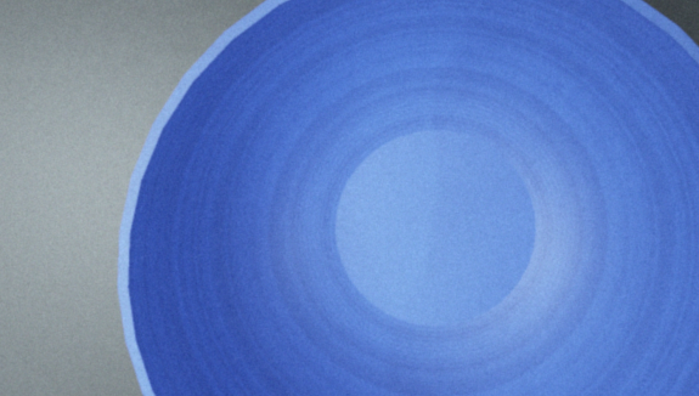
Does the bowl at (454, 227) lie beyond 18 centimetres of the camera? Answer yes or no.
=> yes
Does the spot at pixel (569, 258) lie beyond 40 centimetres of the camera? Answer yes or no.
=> no
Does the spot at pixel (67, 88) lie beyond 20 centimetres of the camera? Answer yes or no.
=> yes
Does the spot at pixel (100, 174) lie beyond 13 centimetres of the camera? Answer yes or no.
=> yes
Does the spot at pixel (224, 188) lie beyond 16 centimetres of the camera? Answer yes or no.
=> yes
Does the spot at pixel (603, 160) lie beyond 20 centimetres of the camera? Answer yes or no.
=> yes
